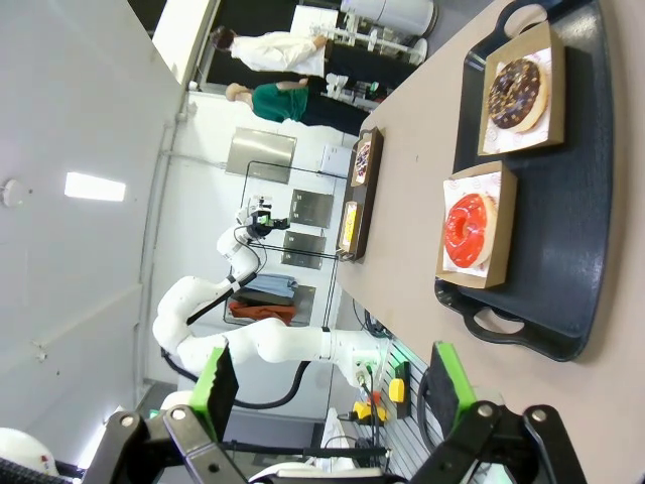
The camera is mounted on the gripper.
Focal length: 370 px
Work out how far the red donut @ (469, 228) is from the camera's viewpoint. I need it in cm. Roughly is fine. about 41 cm
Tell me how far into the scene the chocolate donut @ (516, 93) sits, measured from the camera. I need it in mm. about 339 mm
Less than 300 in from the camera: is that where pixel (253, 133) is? yes
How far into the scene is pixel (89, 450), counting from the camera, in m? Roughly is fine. about 2.51 m
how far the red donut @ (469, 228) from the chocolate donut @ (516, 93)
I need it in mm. about 166 mm
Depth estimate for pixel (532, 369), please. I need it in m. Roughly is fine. about 0.31 m
